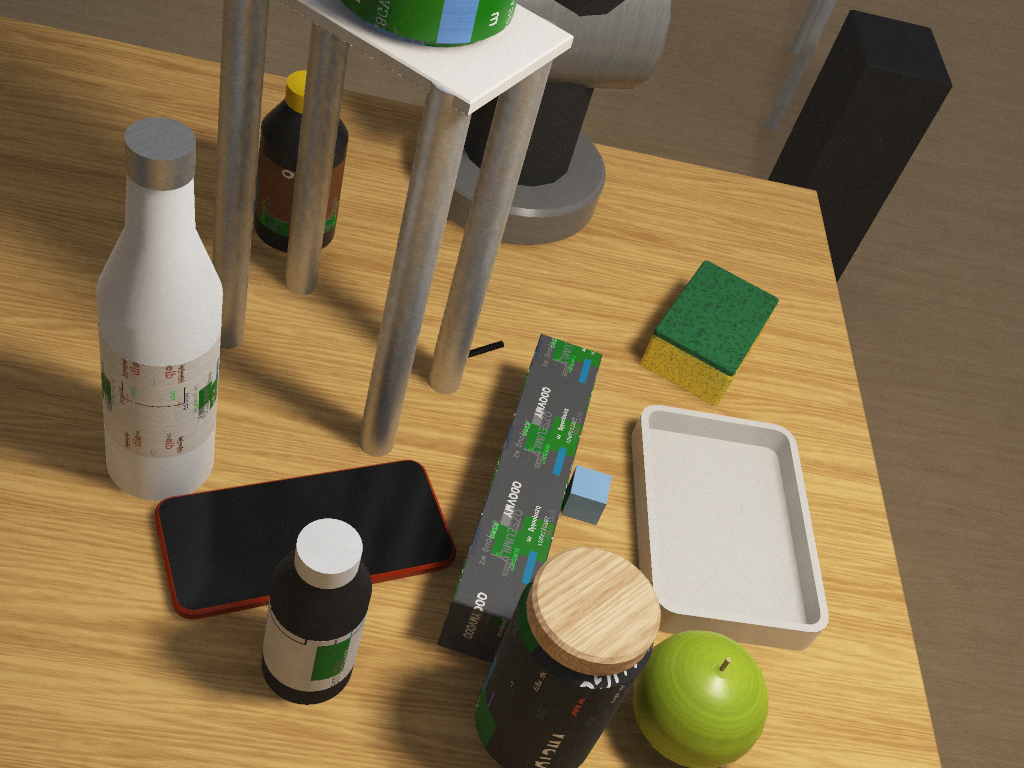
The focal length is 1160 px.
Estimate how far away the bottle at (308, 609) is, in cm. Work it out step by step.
True span ~ 4.6 cm
Opposite edges: (269, 599), (363, 623)
Span in the image = sqrt((363 - 269)**2 + (623 - 599)**2) = 97 px
Distance from the camera = focal length * true span / span in the image = 1160 * 4.6 / 97 = 55.0 cm
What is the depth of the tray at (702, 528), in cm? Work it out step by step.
True span ~ 11.3 cm
Opposite edges: (637, 533), (811, 522)
Span in the image = sqrt((811 - 637)**2 + (533 - 522)**2) = 174 px
Distance from the camera = focal length * true span / span in the image = 1160 * 11.3 / 174 = 75.3 cm
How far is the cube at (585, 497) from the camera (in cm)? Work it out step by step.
True span ~ 3.1 cm
Opposite edges: (579, 519), (594, 470)
Span in the image = sqrt((594 - 579)**2 + (519 - 470)**2) = 51 px
Distance from the camera = focal length * true span / span in the image = 1160 * 3.1 / 51 = 70.5 cm
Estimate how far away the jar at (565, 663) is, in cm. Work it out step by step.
True span ~ 6.2 cm
Opposite edges: (505, 633), (626, 694)
Span in the image = sqrt((626 - 505)**2 + (694 - 633)**2) = 136 px
Distance from the camera = focal length * true span / span in the image = 1160 * 6.2 / 136 = 52.9 cm
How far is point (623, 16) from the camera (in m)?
0.76
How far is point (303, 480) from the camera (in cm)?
67.7
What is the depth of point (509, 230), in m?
0.86
